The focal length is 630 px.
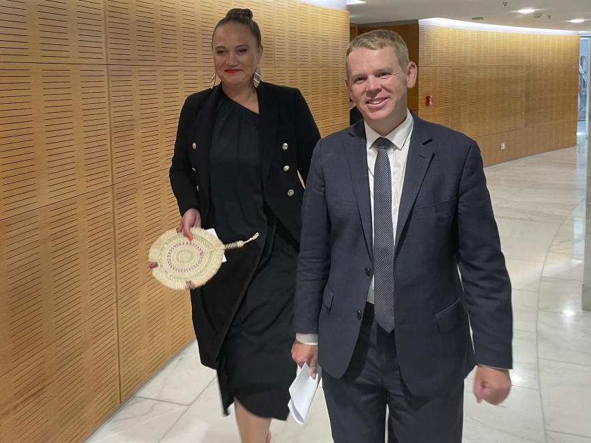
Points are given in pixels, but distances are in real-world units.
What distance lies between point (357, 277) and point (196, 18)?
2844mm

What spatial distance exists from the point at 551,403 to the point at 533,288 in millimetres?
2094

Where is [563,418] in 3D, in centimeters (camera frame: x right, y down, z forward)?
(141, 103, 328)

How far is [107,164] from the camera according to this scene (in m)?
3.18

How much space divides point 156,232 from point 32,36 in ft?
4.94

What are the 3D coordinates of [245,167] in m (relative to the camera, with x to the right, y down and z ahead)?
(-0.20, -0.22, 2.49)

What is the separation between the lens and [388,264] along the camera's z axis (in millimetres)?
1712

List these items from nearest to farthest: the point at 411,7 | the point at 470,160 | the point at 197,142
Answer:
the point at 470,160 < the point at 197,142 < the point at 411,7

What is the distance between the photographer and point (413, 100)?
1094 centimetres

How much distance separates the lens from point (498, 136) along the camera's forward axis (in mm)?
13396

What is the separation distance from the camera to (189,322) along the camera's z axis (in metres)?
4.31

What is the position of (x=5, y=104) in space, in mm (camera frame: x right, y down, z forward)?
(-1113, -450, 2399)

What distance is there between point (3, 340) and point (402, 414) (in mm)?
1604

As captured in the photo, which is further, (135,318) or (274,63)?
(274,63)

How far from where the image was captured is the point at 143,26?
137 inches

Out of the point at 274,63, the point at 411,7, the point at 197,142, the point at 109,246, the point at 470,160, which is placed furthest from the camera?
the point at 411,7

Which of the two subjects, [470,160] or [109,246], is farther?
[109,246]

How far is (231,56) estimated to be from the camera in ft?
7.86

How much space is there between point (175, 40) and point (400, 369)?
2.79 metres

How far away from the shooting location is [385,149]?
1753mm

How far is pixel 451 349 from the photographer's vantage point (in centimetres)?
177

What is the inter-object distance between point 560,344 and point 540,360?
35 centimetres

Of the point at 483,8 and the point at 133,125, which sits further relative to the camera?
the point at 483,8
